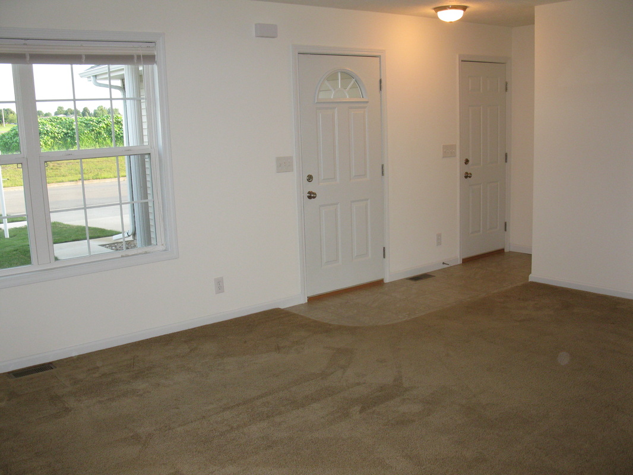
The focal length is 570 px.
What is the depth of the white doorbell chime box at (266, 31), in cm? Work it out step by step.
Endpoints: (254, 30), (277, 31)
Actual size ≈ 17.6 cm
Size in the image = √((277 - 254)² + (31 - 30)²) = 23 px
Depth = focal length × actual size / size in the image = 570 × 17.6 / 23 = 436.2 cm
